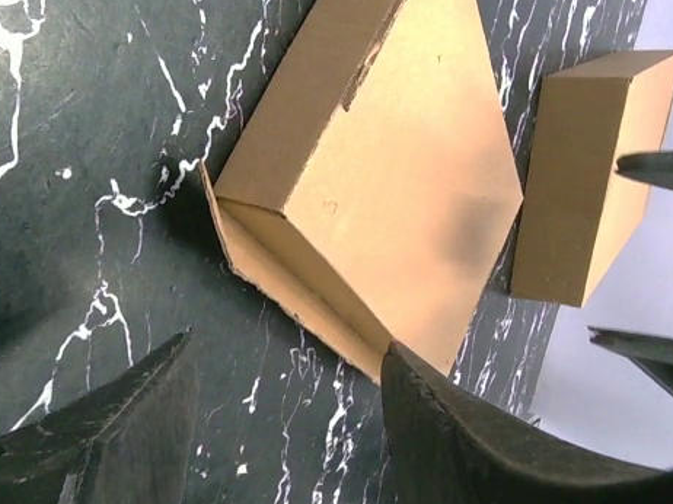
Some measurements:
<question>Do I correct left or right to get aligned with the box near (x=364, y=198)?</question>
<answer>Going by the photo, right.</answer>
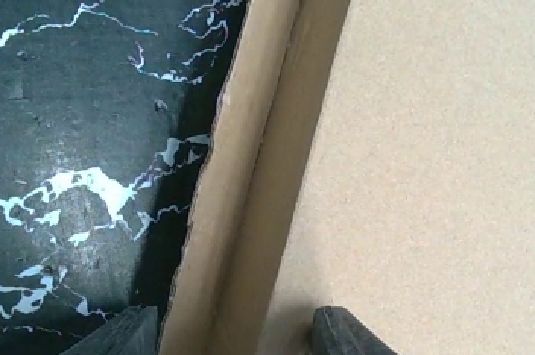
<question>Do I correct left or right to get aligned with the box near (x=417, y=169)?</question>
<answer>Going by the photo, right.</answer>
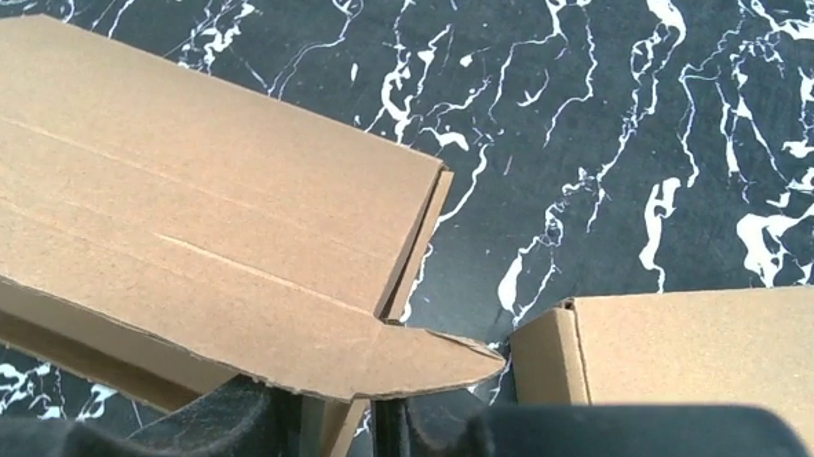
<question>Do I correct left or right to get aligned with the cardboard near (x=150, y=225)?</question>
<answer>Going by the photo, left.</answer>
